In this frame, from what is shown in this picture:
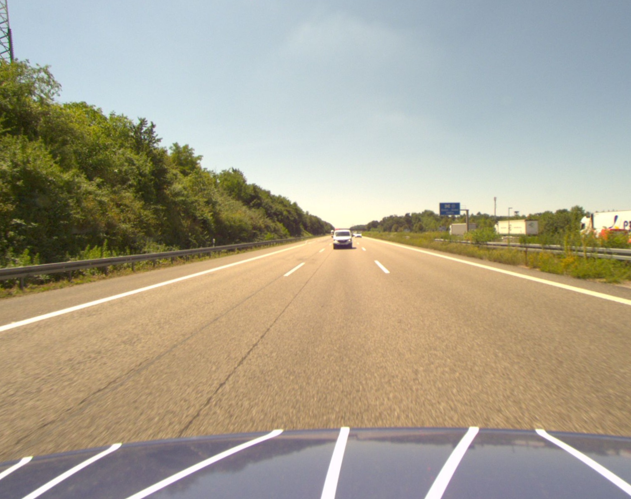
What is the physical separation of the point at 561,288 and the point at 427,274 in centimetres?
487

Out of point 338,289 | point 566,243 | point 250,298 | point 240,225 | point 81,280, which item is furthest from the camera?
point 240,225

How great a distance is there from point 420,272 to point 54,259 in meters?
14.9

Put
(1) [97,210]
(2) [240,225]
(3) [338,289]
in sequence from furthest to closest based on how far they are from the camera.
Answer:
(2) [240,225], (1) [97,210], (3) [338,289]

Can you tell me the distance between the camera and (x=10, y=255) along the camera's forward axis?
14.8 metres

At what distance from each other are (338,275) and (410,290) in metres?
4.61

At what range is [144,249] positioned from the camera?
75.8 feet

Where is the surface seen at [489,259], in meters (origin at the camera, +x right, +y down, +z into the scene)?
(8.18, 0.47, 17.04)

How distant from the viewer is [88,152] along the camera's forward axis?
24.7 meters

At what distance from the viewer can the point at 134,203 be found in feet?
81.1

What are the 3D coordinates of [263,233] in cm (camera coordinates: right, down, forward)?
(-716, -243, 5657)

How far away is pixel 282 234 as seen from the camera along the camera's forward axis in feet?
229

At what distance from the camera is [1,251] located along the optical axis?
14.4 meters

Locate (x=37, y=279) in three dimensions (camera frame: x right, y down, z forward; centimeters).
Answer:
(-843, 88, 1248)

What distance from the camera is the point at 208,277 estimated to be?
15492mm

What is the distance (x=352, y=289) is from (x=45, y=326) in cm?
708

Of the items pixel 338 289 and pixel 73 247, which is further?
pixel 73 247

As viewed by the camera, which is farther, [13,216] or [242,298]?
[13,216]

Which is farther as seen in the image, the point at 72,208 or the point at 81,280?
the point at 72,208

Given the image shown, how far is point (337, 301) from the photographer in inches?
362

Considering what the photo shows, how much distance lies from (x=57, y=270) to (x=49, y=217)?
15.9ft

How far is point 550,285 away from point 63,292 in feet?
48.2

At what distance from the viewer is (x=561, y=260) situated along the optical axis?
41.4 feet
